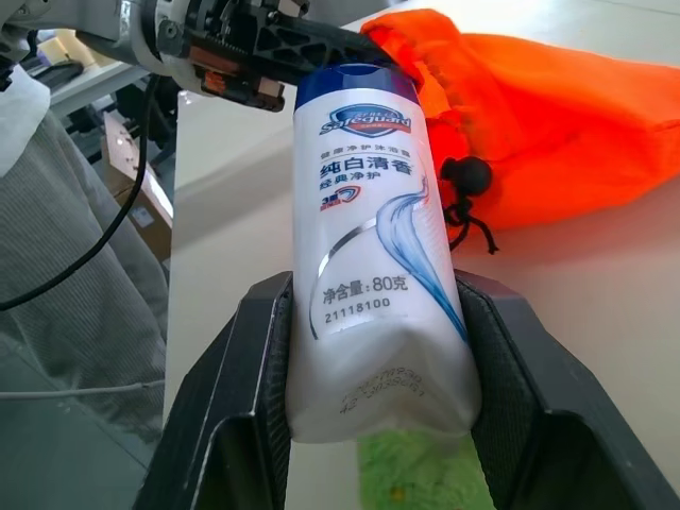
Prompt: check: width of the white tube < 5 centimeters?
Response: Yep.

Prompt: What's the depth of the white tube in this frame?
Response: Approx. 7.6 centimeters.

